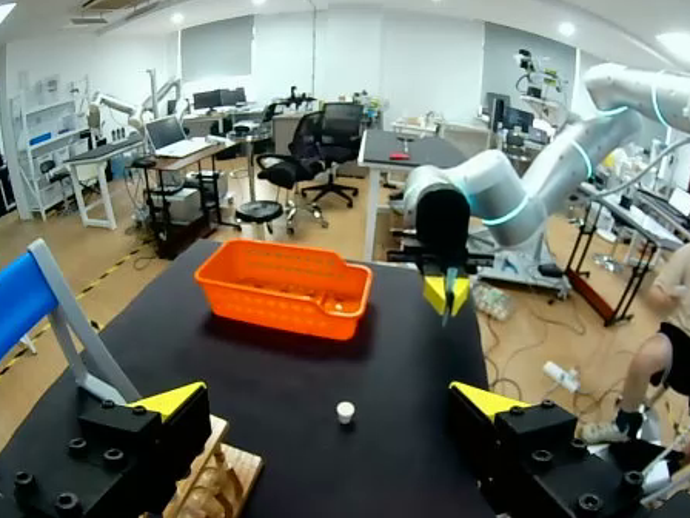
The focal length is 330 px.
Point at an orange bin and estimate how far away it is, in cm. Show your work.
Location: (294, 272)
Opposite edges: (197, 270), (366, 301)
Apparent size = √((366 - 197)² + (301 - 270)²) = 172 px
True size ≈ 32.2 cm
Distance from the camera = focal length × true size / apparent size = 330 × 32.2 / 172 = 61.8 cm
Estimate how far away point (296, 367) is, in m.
0.488
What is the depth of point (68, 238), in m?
2.527
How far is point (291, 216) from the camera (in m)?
2.635
